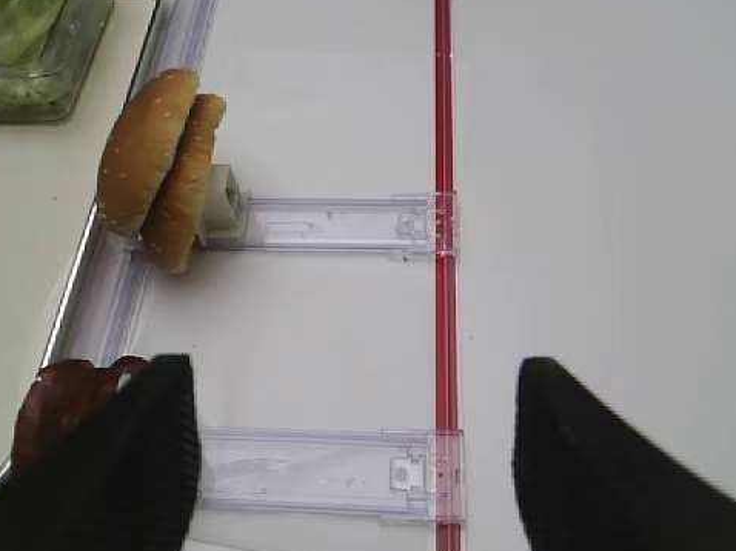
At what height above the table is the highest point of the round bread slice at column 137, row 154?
The top of the round bread slice at column 137, row 154 is 0.094 m above the table.
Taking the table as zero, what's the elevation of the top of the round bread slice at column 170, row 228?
The top of the round bread slice at column 170, row 228 is 0.077 m above the table.
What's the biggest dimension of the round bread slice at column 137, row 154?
Measured along its longest side, the round bread slice at column 137, row 154 is about 0.079 m.
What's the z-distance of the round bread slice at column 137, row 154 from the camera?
The photo places the round bread slice at column 137, row 154 at a depth of 0.330 m.
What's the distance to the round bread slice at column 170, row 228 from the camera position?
In camera coordinates, the round bread slice at column 170, row 228 has a depth of 0.347 m.
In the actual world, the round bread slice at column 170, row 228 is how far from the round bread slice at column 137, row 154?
Taking depth into account, the round bread slice at column 170, row 228 and the round bread slice at column 137, row 154 are 0.039 m apart.
